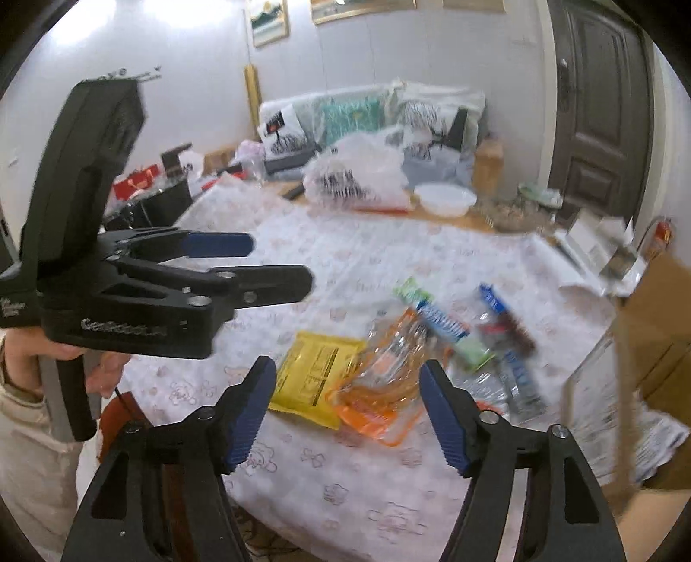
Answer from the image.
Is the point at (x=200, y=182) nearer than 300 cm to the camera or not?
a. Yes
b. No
a. Yes
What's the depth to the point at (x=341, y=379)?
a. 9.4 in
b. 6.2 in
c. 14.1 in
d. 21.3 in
a. 9.4 in
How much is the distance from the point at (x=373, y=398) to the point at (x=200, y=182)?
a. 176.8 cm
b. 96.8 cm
a. 176.8 cm
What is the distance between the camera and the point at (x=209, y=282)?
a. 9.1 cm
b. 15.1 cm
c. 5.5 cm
a. 9.1 cm
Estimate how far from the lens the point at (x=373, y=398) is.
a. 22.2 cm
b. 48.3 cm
a. 22.2 cm
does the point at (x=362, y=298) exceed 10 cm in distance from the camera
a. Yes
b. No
a. Yes
